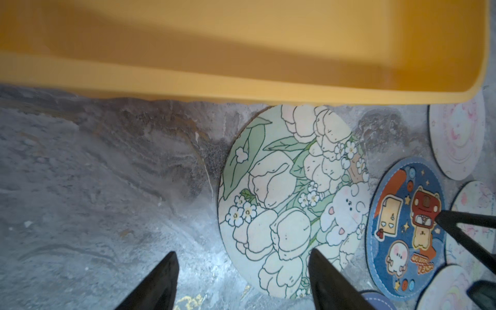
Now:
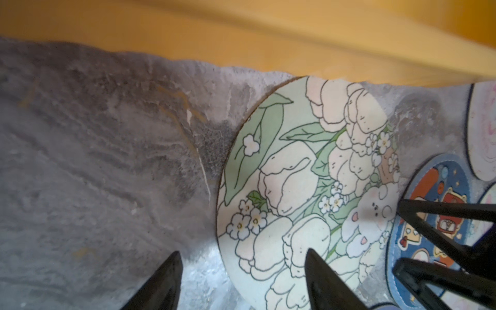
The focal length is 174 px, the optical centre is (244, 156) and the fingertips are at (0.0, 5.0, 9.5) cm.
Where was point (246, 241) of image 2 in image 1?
[241, 227]
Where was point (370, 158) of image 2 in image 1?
[339, 162]
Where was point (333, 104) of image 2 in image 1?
[304, 122]
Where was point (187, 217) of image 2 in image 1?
[196, 208]
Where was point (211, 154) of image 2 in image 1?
[213, 162]
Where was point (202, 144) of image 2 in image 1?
[206, 155]
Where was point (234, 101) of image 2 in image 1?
[228, 124]
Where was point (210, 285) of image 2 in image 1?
[215, 263]
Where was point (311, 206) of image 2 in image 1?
[292, 201]
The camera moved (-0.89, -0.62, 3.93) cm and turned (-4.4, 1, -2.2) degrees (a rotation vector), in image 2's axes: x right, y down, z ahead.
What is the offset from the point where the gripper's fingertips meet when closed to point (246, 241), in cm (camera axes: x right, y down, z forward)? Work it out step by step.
In image 1: (241, 227)
Lens distortion: small
Without the rotation = (241, 227) rotated by (4.4, -1, 2.2) degrees = (236, 212)
Disparity in y = 212 - 241 = -29 px
Pixels from centre = 212 - 156 = 56 px
Depth = (focal length * move down - pixels from centre * move ahead) / disparity = (174 * (-0.62) - 56 * 3.93) / (-29) = (-107.88 - 220.08) / (-29) = -327.96 / (-29) = 11.3 cm
Right of the camera ≈ 0.1 cm
Down from the camera ≈ 5.1 cm
From the fingertips = (right, down, depth) - fingertips = (0.1, 5.1, 11.3) - (0.0, 5.0, 9.5) = (0.1, 0.1, 1.8) cm
Between the fingers? no
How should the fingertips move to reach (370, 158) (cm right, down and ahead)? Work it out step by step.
In image 1: (339, 162)
Lens distortion: small
Without the rotation = (339, 162) rotated by (4.4, -1, 2.2) degrees = (335, 152)
Disparity in x = 335 - 370 = -35 px
Pixels from centre = 335 - 244 = 91 px
Depth = (focal length * move right - pixels from centre * move ahead) / disparity = (174 * (-0.89) - 91 * 3.93) / (-35) = (-154.86 - 357.63) / (-35) = -512.49 / (-35) = 14.6 cm
Right of the camera = (x - centre x) * depth / focal length = (370 - 244) * 14.6 / 174 = 10.6 cm
Down from the camera = (y - centre y) * depth / focal length = (158 - 156) * 14.6 / 174 = 0.2 cm
From the fingertips = (right, down, depth) - fingertips = (10.6, 0.2, 14.6) - (0.0, 5.0, 9.5) = (10.6, -4.8, 5.1) cm
Between the fingers? no
